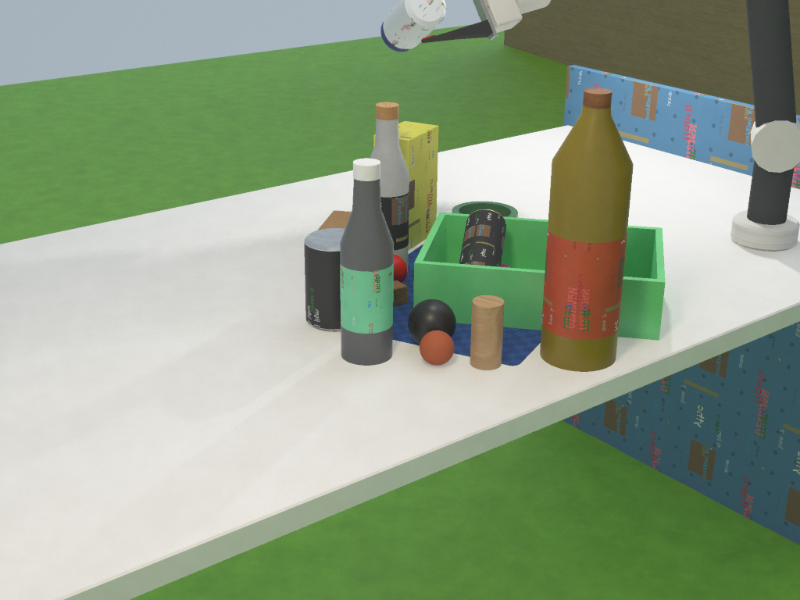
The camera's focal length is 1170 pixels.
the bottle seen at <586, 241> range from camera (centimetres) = 127
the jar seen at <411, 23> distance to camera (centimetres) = 170
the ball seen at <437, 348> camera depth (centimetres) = 132
